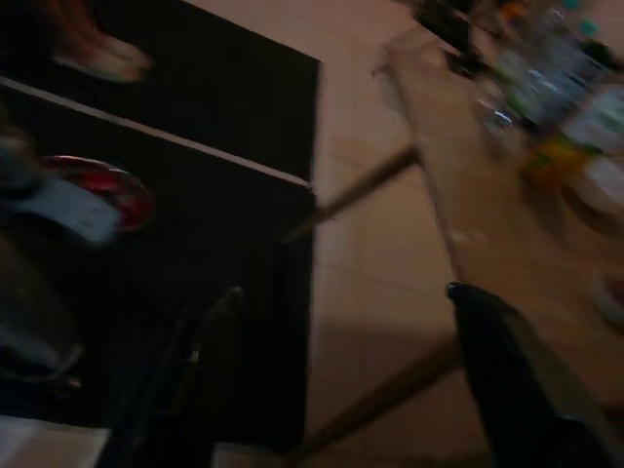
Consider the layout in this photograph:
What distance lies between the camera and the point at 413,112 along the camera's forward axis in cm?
66.9

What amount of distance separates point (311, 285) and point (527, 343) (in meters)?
0.99

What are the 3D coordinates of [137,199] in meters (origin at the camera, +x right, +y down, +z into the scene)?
(-0.406, -0.070, 0.918)

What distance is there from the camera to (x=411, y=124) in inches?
25.51

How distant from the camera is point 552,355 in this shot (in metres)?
0.08

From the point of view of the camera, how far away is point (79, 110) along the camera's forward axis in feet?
3.19

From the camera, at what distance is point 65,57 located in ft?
3.36

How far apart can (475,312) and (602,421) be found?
32 millimetres

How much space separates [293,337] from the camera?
97.5 cm

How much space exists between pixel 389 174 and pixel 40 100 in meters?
0.84

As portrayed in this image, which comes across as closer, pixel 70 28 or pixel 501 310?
pixel 501 310

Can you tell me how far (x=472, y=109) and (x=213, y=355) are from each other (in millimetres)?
823

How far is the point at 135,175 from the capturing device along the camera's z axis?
0.95m

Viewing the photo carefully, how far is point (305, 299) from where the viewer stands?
1.03m

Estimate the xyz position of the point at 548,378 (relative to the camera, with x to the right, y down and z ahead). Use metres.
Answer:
(0.042, 0.026, 0.070)

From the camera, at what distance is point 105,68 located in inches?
41.81

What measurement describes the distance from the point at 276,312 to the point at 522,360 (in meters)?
0.92

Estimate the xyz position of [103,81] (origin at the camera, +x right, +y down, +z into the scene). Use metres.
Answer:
(-0.549, -0.390, 1.036)

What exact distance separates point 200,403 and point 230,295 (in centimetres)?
4.3
